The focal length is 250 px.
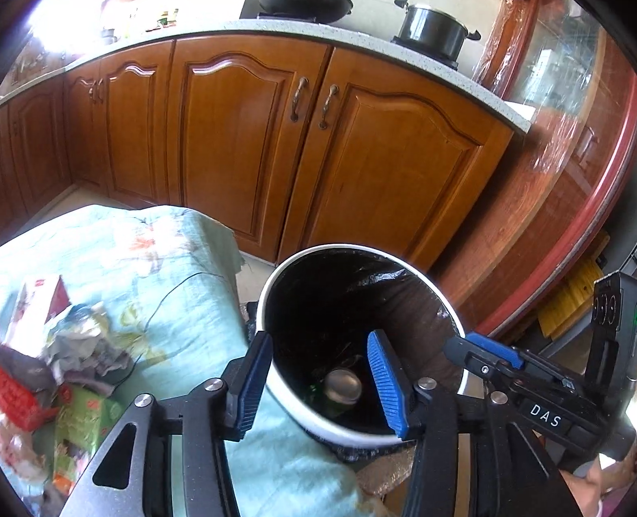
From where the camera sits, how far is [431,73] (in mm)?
367

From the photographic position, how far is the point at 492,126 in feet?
1.330

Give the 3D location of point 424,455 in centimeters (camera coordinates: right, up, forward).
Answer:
(2.6, -4.7, 4.3)

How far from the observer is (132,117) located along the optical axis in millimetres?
583

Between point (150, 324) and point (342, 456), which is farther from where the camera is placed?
point (150, 324)

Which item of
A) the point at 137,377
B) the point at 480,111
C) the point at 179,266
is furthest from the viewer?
the point at 480,111

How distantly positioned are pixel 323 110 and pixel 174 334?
0.523 m

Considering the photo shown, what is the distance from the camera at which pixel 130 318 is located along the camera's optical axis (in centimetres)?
16.3

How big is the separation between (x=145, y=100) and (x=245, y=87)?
388 millimetres

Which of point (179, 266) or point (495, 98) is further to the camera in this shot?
point (495, 98)

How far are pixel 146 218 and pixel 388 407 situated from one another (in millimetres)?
308

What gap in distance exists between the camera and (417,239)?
654 millimetres

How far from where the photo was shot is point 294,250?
787mm

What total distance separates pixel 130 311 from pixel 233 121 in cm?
56.1

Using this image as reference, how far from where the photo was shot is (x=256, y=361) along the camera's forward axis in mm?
92

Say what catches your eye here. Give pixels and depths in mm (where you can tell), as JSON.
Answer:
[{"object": "crushed green can", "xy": [343, 386], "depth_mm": 264}, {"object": "white-rimmed trash bin", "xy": [275, 394], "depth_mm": 155}, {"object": "glass-fronted wooden cabinet", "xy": [567, 165]}, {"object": "teal tablecloth", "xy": [186, 287], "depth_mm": 201}, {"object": "black pot", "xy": [431, 29]}]

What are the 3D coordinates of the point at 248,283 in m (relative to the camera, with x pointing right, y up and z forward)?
(-0.231, -0.081, 0.803)

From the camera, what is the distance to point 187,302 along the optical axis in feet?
0.627
